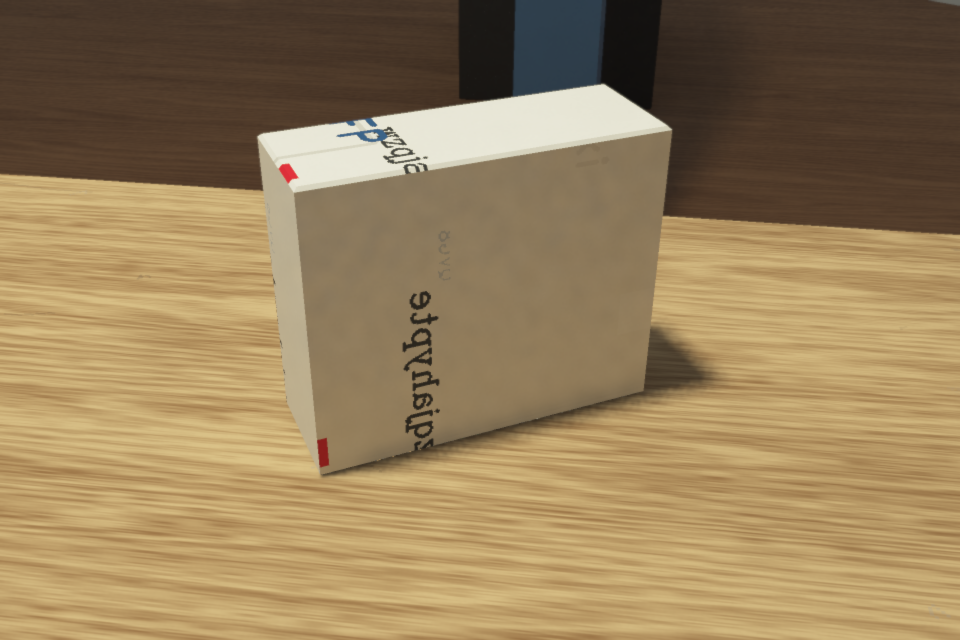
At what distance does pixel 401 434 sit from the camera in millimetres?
240

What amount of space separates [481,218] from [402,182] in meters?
0.020

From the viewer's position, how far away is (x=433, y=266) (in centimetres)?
22.1

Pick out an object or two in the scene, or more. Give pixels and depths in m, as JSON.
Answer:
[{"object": "box", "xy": [462, 267], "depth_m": 0.224}]

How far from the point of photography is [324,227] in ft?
0.675

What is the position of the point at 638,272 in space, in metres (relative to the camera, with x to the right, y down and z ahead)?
(0.036, -0.011, 0.244)

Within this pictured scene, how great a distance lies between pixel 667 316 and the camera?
296mm

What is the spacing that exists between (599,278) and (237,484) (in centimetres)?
9.3

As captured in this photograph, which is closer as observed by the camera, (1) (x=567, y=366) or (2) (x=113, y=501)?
(2) (x=113, y=501)

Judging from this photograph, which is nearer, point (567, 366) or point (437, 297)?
point (437, 297)

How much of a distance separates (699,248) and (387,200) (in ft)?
0.490

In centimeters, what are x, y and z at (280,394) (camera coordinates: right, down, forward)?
(-5.0, 1.8, 26.3)

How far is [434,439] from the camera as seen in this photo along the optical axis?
24.5cm

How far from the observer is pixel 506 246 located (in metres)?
0.226

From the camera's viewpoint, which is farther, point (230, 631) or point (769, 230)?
point (769, 230)

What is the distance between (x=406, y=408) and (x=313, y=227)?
52mm

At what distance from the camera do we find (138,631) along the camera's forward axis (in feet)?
0.653

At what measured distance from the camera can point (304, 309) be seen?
8.41 inches
